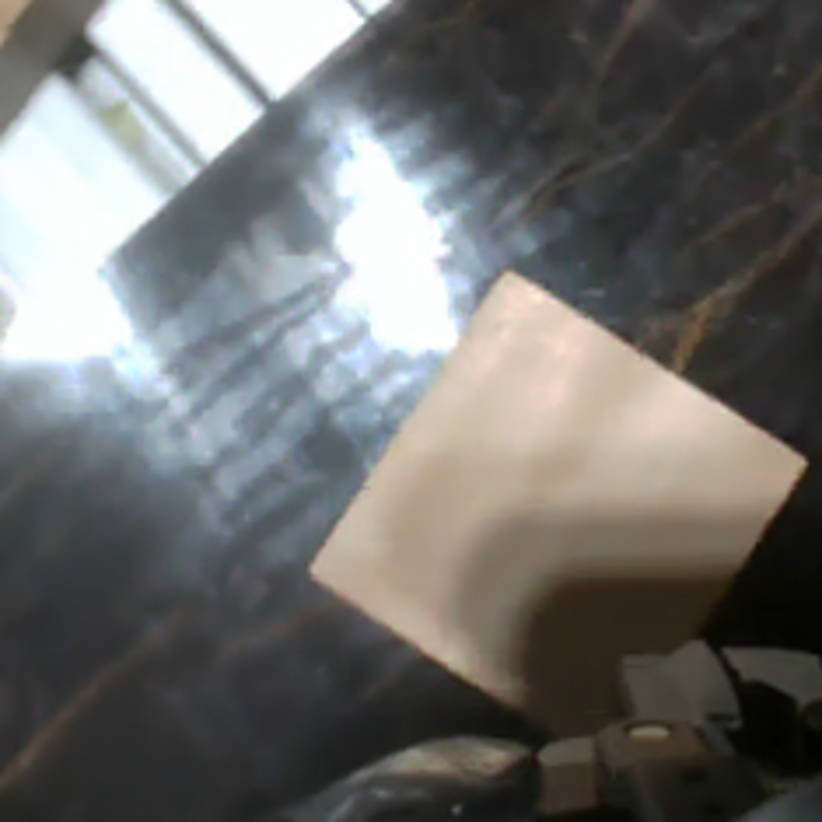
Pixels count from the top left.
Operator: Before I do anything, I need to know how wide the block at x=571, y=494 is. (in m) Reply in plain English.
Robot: 0.057 meters wide.
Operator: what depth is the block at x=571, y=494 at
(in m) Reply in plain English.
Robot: About 0.255 meters from the camera.
